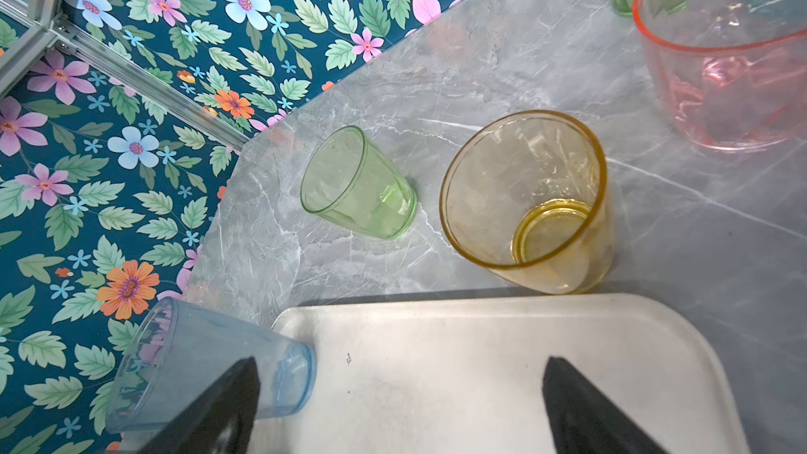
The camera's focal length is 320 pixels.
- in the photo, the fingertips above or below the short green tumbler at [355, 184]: below
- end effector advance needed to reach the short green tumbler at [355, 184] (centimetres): 17.0
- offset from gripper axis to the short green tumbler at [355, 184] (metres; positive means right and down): -0.031, 0.023
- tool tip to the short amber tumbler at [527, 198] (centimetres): 16.9
